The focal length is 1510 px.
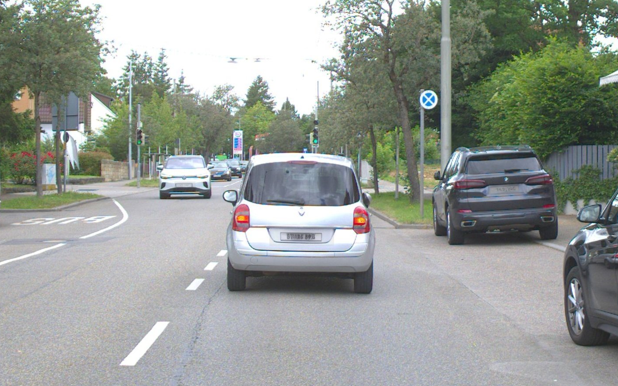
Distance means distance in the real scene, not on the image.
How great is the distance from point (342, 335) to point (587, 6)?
34.4 metres

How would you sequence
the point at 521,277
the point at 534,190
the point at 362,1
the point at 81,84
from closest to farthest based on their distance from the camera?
1. the point at 521,277
2. the point at 534,190
3. the point at 362,1
4. the point at 81,84

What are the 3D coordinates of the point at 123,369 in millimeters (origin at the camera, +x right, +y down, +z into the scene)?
(-1300, 1230, 10619)

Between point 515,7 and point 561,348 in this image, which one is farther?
point 515,7

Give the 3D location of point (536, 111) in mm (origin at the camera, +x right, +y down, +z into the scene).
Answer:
(5676, -2025, 37382)

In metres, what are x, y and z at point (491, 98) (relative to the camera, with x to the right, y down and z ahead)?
(5.82, -3.00, 47.93)

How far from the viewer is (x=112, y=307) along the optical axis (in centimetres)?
1495

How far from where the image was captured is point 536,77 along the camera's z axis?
125 feet

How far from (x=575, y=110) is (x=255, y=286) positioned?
20.8 metres

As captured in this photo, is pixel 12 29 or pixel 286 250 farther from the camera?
pixel 12 29

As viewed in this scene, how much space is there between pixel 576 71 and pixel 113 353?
26.6m

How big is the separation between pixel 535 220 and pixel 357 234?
35.1 ft

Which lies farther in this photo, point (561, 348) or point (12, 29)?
point (12, 29)

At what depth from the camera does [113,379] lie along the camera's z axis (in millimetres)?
10191

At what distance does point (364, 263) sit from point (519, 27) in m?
36.4

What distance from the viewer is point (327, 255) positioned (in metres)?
16.0

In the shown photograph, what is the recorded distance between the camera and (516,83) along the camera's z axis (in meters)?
41.2

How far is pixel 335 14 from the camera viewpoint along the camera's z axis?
134 feet

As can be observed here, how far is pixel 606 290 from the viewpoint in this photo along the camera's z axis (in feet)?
38.6

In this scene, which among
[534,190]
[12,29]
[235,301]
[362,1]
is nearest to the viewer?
[235,301]

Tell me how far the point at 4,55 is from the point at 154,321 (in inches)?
1819

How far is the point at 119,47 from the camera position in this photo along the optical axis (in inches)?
2109

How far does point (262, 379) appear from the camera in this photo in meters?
10.2
